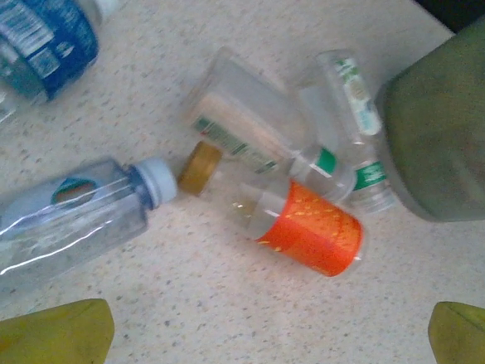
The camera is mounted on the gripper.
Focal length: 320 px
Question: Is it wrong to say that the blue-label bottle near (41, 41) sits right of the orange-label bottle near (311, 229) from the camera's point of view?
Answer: Yes

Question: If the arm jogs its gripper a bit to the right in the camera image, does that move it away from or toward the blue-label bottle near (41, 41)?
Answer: Away from

